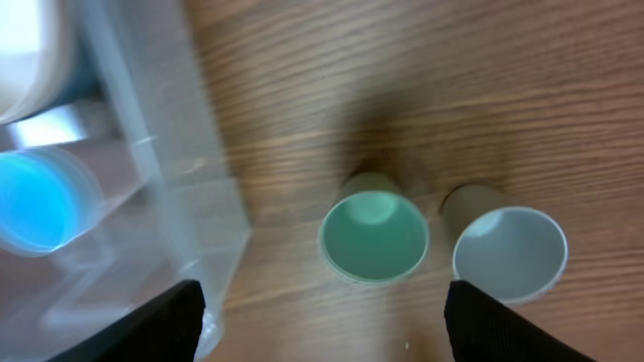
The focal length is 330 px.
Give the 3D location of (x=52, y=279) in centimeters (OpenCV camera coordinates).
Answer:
(-32.7, 12.2, 39.7)

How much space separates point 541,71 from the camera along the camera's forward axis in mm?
265

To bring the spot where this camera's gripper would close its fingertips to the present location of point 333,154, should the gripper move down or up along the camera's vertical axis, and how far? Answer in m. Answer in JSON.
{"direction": "up", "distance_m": 0.059}

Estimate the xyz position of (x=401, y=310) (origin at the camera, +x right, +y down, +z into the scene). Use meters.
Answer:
(0.090, 0.142, 0.353)

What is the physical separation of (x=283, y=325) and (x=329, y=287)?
0.257 ft

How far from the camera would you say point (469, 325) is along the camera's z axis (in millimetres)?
80

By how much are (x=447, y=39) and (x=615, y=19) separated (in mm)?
123

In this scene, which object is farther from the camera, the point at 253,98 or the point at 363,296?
the point at 363,296

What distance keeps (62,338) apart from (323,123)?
29.8 centimetres

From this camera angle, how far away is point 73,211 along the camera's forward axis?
22.7cm

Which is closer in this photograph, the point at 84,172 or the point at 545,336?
the point at 545,336

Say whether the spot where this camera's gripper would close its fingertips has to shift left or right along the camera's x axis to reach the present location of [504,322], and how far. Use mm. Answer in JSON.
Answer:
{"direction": "right", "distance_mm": 39}

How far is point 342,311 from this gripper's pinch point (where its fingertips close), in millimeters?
291

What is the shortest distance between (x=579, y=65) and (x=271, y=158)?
0.27 meters

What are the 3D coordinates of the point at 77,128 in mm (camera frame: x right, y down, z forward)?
(-243, -52, 326)

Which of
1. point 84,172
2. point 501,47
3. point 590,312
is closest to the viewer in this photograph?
point 84,172

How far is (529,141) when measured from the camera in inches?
11.14

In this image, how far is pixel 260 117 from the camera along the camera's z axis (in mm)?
305

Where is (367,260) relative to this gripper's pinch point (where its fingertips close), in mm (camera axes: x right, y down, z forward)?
(40, 32, 174)

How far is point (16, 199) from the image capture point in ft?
0.76

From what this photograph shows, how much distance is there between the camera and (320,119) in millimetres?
299

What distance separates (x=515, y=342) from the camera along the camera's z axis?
0.06 metres

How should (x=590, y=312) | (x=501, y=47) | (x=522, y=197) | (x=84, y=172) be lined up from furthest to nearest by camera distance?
(x=590, y=312)
(x=522, y=197)
(x=501, y=47)
(x=84, y=172)

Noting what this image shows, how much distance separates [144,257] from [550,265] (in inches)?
15.40

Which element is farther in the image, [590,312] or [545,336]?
[590,312]

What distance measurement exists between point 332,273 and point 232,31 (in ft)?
0.83

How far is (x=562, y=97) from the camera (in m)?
0.27
